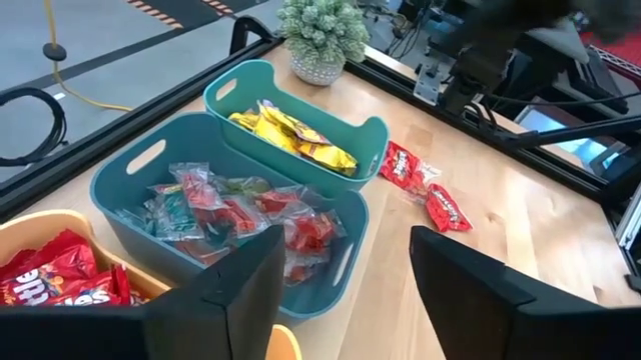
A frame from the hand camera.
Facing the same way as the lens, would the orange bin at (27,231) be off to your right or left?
left
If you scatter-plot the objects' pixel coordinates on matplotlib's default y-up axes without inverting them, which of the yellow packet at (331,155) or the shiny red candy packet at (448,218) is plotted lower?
the yellow packet
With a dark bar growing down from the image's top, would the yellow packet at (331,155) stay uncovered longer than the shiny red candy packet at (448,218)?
no
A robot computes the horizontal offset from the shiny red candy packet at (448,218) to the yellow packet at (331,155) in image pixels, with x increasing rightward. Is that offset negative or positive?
negative
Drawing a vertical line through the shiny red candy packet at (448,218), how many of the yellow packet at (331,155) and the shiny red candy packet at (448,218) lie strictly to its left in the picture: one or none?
one
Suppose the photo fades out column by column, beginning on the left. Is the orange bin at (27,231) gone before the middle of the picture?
yes
